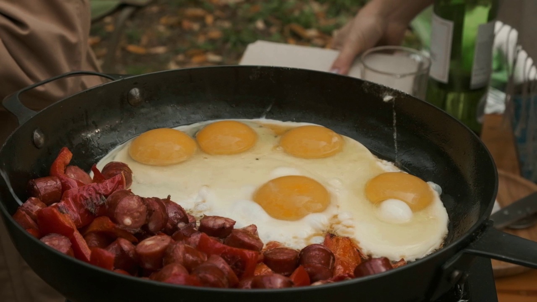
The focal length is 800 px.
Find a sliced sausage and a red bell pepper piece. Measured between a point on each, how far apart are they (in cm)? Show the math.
Sliced sausage: pixel (183, 256), depth: about 41.5 cm
Red bell pepper piece: pixel (88, 200), depth: about 45.4 cm
Offset in the image plane: about 6.4 cm
Depth offset = 45.4 - 41.5 = 3.9 cm
Straight-line distance = sqrt(offset in the image plane^2 + depth offset^2) = sqrt(6.4^2 + 3.9^2) = 7.5 cm
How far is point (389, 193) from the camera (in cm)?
52.1
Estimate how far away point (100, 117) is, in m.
0.56
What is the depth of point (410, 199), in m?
0.52
